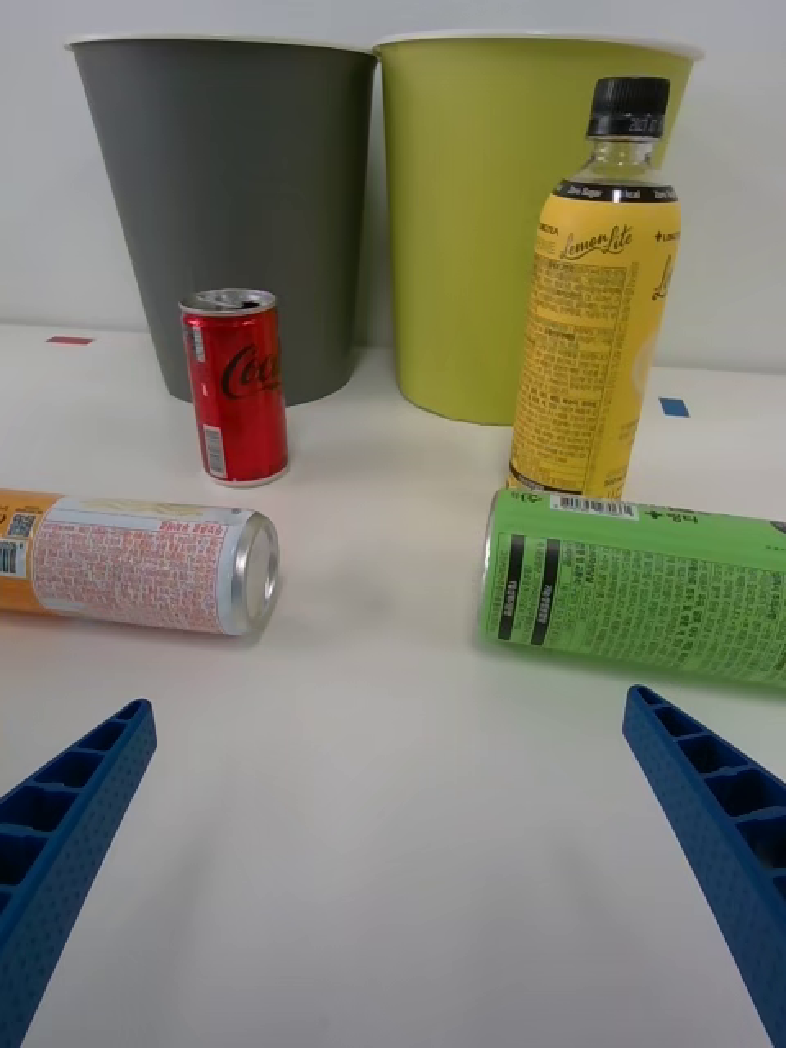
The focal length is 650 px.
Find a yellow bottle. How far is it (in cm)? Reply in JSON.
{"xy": [605, 256], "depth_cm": 27.2}
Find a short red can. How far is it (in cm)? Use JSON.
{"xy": [233, 351], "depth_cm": 34.0}
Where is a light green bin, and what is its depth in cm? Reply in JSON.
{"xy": [474, 151], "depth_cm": 36.4}
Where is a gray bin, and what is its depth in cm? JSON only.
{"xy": [200, 161], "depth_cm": 38.3}
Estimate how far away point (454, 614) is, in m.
0.291
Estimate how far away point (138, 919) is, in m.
0.178
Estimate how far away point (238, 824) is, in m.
0.203
